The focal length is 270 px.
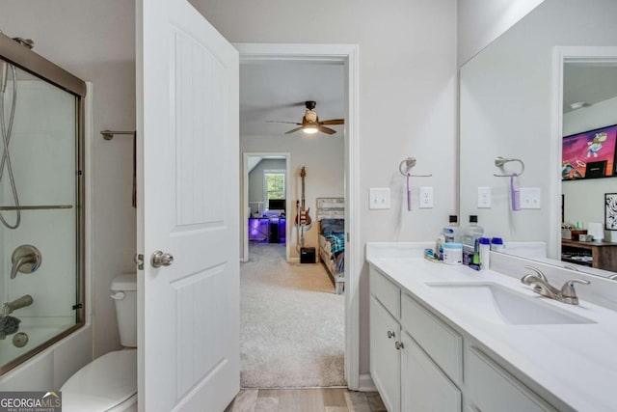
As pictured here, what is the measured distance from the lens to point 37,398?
1.13m

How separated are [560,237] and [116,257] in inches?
90.7

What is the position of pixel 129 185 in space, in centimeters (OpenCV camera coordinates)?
(-110, -12, 163)

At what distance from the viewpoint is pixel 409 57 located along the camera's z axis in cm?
171

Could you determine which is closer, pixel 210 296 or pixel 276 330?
pixel 210 296

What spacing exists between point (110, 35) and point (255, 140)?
3.80 m

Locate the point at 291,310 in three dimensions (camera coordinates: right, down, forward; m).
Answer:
(-0.19, 1.15, 2.94)

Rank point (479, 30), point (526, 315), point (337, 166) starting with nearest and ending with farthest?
point (526, 315), point (479, 30), point (337, 166)

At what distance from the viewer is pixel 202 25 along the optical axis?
4.36ft

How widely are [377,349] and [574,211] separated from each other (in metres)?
1.14

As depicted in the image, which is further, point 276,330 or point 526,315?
point 276,330

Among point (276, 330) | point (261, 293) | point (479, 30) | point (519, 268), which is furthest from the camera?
point (261, 293)

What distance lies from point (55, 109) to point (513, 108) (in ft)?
8.25

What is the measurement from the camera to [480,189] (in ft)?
5.18

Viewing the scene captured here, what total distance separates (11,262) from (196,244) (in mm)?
1002

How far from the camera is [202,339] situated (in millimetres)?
1325

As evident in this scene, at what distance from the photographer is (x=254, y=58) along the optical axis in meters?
1.69

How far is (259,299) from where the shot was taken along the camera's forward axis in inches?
128

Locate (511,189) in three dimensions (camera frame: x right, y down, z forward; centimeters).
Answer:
(106, -9, 138)

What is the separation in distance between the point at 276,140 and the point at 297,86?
231cm

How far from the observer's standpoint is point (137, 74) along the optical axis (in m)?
1.04

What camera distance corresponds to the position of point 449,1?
1726 millimetres

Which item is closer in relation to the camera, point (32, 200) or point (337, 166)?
point (32, 200)
